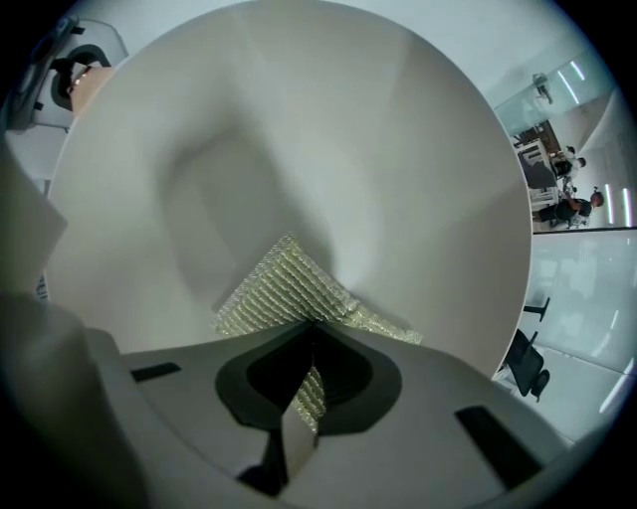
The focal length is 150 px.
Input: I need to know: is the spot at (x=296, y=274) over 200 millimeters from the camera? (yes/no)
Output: No.
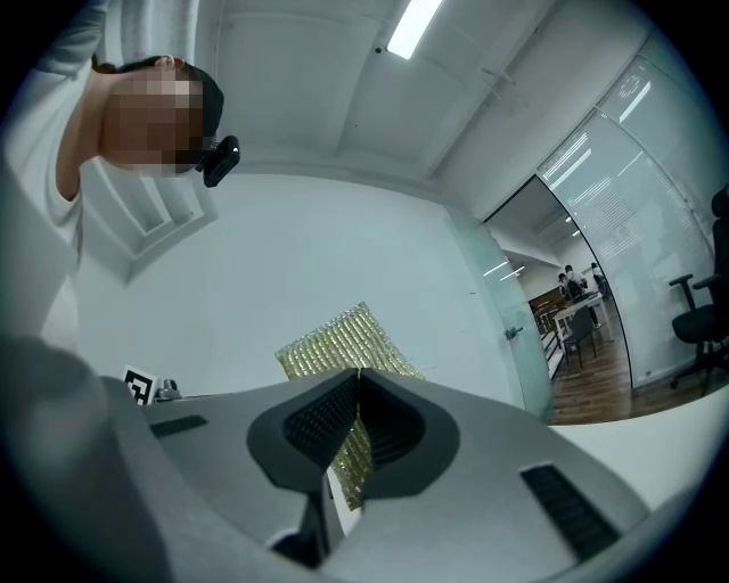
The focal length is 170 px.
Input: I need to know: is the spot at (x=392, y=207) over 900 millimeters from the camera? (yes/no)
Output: Yes.
